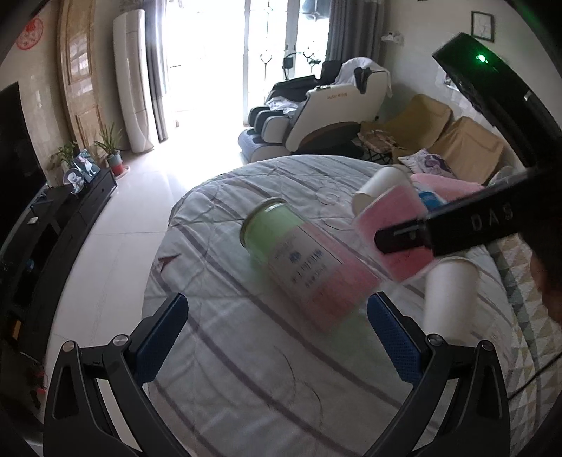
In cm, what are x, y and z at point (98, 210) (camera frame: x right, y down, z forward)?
(-138.3, -16.7, 125.4)

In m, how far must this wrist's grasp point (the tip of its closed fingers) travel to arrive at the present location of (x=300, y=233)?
0.067

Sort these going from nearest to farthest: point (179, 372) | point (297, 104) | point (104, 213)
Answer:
point (179, 372)
point (104, 213)
point (297, 104)

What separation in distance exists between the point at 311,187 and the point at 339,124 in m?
1.553

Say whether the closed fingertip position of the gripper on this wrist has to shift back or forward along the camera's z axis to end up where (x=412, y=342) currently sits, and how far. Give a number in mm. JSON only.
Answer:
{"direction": "back", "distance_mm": 68}

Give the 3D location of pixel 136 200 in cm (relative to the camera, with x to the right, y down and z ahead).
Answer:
(-108.1, -23.9, 140.6)

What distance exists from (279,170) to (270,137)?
1380 millimetres

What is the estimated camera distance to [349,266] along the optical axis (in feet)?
0.536

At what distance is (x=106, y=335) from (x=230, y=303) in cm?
103.7

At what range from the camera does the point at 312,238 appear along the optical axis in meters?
0.182

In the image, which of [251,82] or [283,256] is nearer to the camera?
[283,256]

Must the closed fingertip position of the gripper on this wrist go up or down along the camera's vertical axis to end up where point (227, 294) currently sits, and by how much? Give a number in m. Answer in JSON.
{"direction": "down", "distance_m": 0.028}

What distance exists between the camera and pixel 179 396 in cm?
13.0

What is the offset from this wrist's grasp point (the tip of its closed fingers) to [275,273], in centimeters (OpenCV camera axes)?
(0.0, 0.2, 5.8)

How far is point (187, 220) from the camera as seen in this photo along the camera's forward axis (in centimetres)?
27.6

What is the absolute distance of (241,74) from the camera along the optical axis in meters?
2.140

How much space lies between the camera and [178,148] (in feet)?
6.648

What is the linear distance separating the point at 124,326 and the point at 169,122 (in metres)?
2.428

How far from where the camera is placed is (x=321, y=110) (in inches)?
56.43

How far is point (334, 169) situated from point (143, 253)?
3.766 feet

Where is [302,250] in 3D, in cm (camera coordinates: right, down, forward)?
(2.2, 1.5, 17.5)

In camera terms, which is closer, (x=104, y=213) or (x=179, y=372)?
(x=179, y=372)

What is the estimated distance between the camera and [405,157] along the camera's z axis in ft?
3.922

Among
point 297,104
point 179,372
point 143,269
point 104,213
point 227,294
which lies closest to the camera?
point 179,372

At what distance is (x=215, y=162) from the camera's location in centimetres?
180.8

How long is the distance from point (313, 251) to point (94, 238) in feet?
5.304

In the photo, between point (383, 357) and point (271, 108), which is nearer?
point (383, 357)
